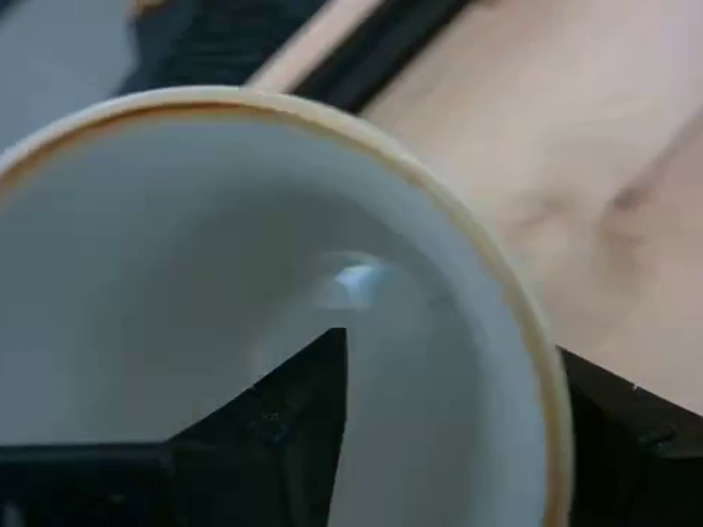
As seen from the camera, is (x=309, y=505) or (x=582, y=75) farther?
(x=582, y=75)

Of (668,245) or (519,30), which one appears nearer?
(668,245)

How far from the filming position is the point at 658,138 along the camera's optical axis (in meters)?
0.178

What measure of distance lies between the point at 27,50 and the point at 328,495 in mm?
1721

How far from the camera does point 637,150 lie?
180 mm

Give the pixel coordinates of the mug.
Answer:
(205,278)

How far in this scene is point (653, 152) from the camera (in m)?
0.177

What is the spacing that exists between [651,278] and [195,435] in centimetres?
17.3

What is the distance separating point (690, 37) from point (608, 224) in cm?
8.4

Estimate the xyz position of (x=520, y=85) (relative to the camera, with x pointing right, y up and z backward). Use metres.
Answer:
(0.072, 0.076, -0.198)

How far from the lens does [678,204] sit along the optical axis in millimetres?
172

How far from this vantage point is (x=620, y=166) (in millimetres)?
181

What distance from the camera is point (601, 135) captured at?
0.608 feet

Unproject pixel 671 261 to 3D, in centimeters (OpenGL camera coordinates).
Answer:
(12.0, 0.1, -16.9)

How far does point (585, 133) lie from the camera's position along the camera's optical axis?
0.614 feet

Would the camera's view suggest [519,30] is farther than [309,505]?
Yes

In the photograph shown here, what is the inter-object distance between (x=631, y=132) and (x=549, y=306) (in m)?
0.078

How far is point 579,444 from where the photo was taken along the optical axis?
0.235 feet
